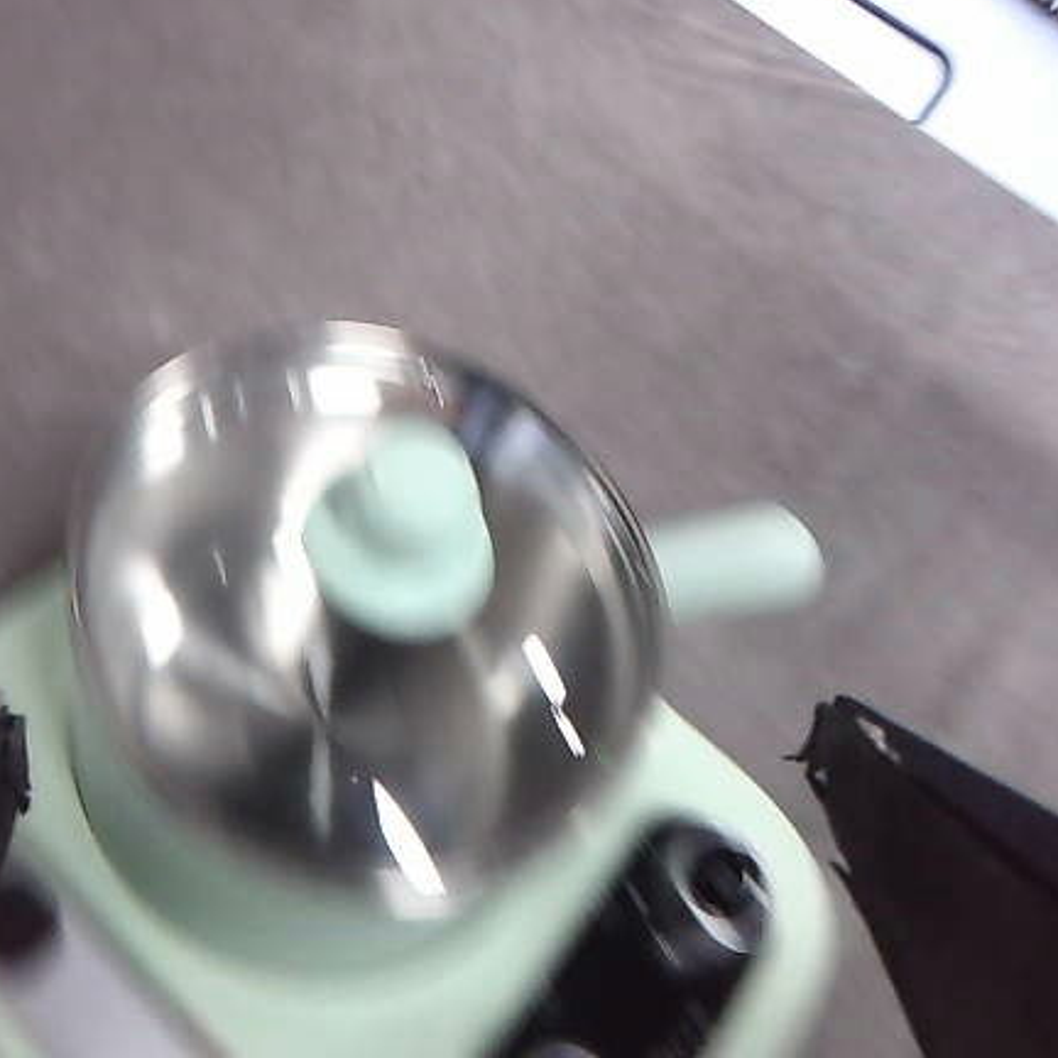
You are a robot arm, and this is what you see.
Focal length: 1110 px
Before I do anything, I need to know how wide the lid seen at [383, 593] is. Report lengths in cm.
15.2 centimetres
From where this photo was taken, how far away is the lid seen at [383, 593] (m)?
0.268 metres
